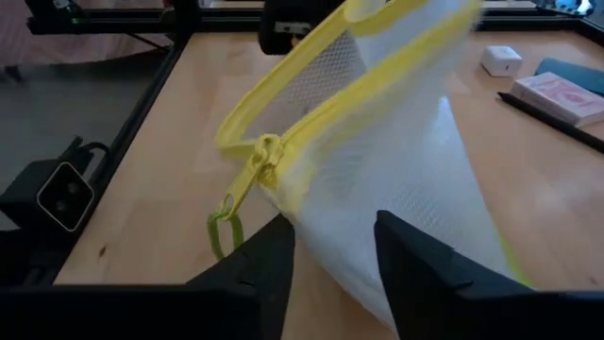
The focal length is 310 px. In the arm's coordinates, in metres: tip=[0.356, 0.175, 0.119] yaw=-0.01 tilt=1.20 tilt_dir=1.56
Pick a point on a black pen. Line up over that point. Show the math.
Black pen: at (511, 99)
Spot straight below the gripper: (332, 223)
Gap right in the picture ≈ 0.257 m
Gap up in the picture ≈ 0.286 m
Picture right, in the arm's axes = (cos(yaw), sin(yaw)) = (cos(-0.01), sin(-0.01)) = (1.000, -0.010)
Picture up, in the arm's axes = (-sin(yaw), cos(yaw)) = (0.010, 1.000)
Move = gap right × picture right + gap up × picture up = 0.257 × (1.000, -0.010) + 0.286 × (0.010, 1.000) = (0.260, 0.283) m
Target = tip + move = (0.356, 0.175) + (0.260, 0.283) = (0.616, 0.458) m
Length of the move = √(0.260² + 0.283²) = 0.384 m
Lined up before the move (within 0.02 m)? 0.384 ≥ 0.02, so no
